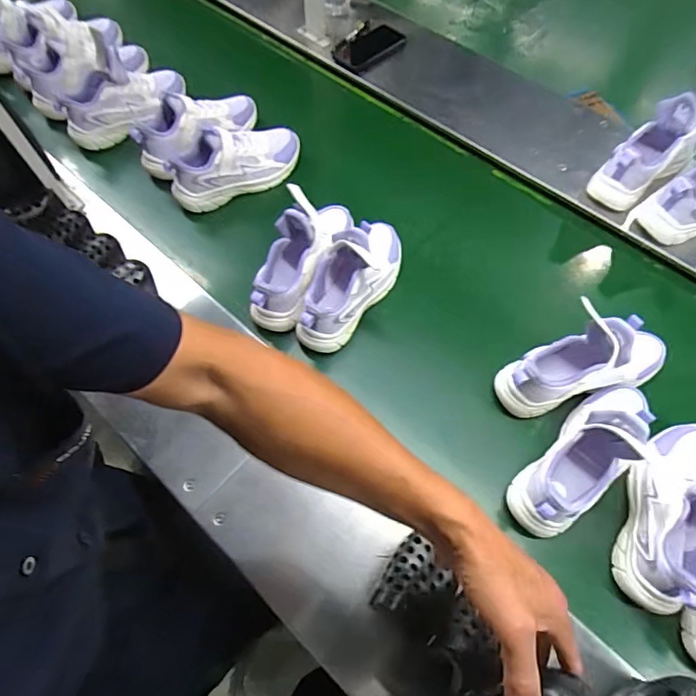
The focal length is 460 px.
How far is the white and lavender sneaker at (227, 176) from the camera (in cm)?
84.9
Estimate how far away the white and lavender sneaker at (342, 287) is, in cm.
71.3
